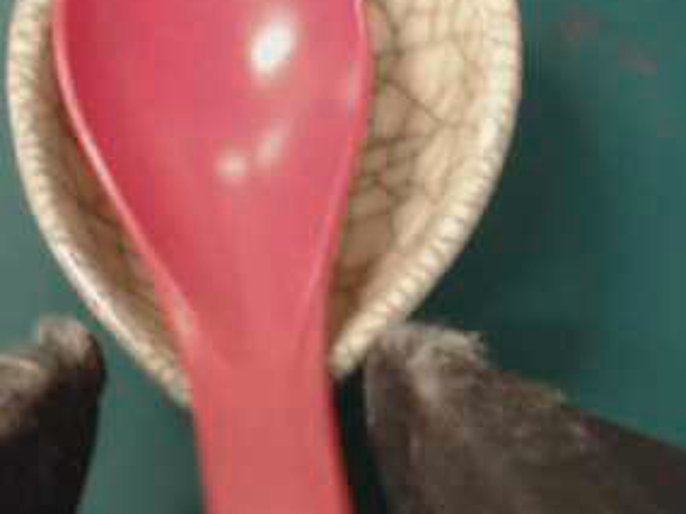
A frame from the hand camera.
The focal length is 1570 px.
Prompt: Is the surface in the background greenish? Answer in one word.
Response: Yes

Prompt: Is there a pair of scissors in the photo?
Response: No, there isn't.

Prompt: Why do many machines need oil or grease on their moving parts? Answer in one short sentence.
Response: It reduces friction and wear between the parts.

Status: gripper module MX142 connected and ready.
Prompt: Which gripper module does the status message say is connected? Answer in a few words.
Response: MX142

Prompt: What's the camera depth reading for the small crackled dish at (x=452, y=25)? Give it in centimeters.
Response: 20.7 cm, roughly.

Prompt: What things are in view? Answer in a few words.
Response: Pink spoon, crackled dish, dark gripper fingers, green surface

Prompt: Between the spoon at (x=235, y=314) and the small crackled dish at (x=452, y=25), how far is it? Give it in centimeters.
Response: About 5.2 cm, straight-line.

Prompt: Depth estimate for the surface at (x=293, y=355), please. Give it in centimeters.
Response: Looks like 18.0 cm.

